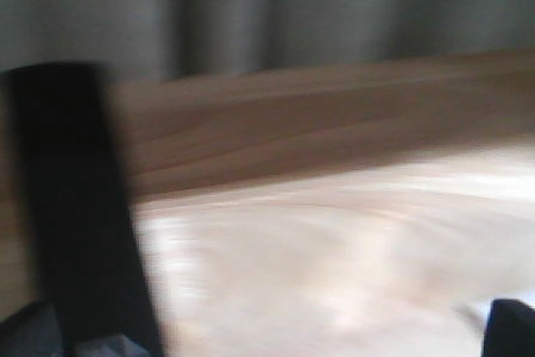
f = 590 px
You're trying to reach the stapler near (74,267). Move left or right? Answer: left
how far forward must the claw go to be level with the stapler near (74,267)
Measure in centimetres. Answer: roughly 5.6 centimetres
